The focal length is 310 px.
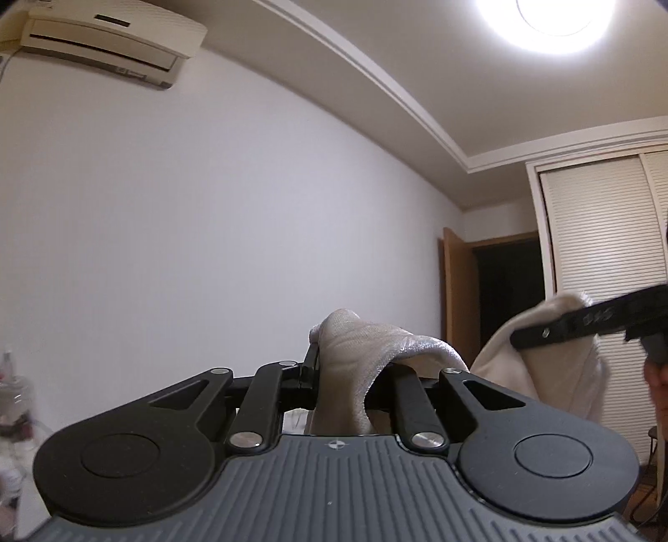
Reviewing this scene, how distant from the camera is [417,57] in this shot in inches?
51.88

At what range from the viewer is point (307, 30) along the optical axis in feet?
3.505

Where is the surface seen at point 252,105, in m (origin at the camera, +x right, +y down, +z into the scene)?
(-0.386, -0.791, 1.244)

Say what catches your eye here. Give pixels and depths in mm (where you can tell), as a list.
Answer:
- white garment [368,350]
- air conditioner [109,40]
- wardrobe [601,292]: 1531 mm

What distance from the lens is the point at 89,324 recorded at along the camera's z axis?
2.324ft

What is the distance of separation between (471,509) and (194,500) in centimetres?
4.8

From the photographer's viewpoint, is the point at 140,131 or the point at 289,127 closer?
the point at 140,131

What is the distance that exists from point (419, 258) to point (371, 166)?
0.728 meters

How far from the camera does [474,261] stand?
107.66 inches

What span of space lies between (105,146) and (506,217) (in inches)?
120.21

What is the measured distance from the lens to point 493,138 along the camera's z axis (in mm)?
1951

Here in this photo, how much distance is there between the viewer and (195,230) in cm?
102.0

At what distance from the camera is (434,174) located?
2.348 m

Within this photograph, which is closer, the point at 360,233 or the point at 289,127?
the point at 289,127

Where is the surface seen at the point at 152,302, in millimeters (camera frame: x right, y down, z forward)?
(-590, 78, 878)

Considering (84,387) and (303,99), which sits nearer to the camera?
(84,387)

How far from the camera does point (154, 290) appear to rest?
2.910 feet

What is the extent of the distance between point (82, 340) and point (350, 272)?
1.241 meters
